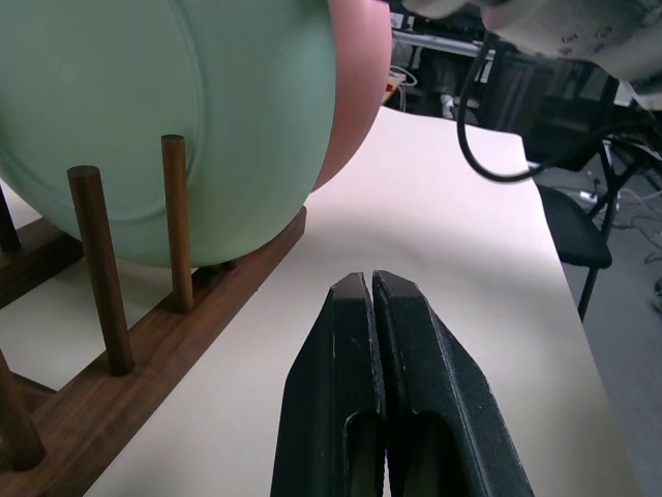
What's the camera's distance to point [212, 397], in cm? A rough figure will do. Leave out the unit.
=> 17
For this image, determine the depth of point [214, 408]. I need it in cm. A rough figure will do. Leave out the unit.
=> 16
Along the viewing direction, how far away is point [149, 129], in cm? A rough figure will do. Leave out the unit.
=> 15
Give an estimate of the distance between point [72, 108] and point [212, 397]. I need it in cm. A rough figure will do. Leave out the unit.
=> 13
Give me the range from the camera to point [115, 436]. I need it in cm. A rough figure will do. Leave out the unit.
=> 14
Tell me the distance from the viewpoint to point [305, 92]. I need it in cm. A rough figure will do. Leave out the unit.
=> 14
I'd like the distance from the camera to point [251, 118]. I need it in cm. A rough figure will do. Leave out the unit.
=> 14
